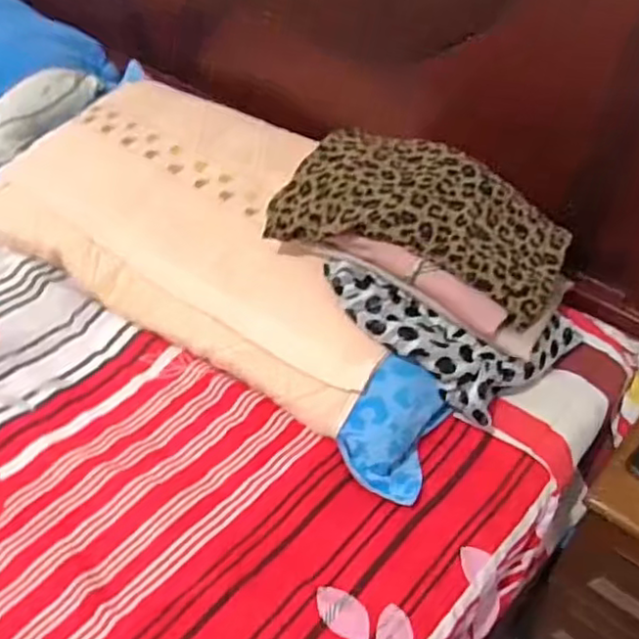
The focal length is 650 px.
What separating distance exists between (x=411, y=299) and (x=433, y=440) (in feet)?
0.48

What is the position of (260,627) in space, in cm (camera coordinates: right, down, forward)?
(-5.0, 26.3, 53.6)

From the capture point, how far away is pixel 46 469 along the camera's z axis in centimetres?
65.5

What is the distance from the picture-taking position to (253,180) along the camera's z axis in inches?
33.93

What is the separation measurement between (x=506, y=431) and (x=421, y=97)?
0.53 metres

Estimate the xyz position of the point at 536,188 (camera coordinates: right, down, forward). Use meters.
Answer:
(0.285, -0.170, 0.851)

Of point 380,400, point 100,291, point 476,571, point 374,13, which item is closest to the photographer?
point 476,571

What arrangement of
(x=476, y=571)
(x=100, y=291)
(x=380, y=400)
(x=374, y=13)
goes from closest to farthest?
(x=476, y=571), (x=380, y=400), (x=100, y=291), (x=374, y=13)

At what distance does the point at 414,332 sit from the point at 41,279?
0.50m

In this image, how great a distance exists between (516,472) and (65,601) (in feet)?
1.41

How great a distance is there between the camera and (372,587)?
55.8cm

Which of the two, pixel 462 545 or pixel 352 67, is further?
pixel 352 67

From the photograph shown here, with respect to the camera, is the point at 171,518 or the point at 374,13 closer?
the point at 171,518

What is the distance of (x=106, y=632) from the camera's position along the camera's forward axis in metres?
0.53

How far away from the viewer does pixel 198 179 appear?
87.1 cm

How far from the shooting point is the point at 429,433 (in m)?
0.66

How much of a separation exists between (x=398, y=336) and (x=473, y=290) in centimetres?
8.4

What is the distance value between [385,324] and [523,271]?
15.1cm

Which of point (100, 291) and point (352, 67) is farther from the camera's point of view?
point (352, 67)

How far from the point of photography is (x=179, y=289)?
761 millimetres

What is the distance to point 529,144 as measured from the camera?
853mm

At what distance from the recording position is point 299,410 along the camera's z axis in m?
0.65

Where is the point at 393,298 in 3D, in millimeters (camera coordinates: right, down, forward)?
(76, -20, 660)
